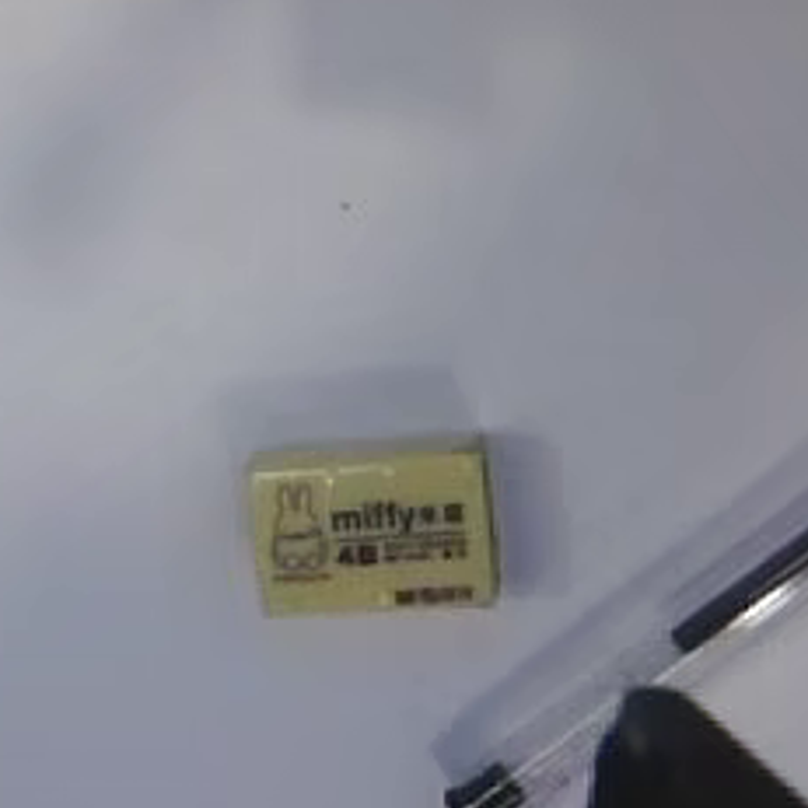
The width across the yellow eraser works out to 3cm.
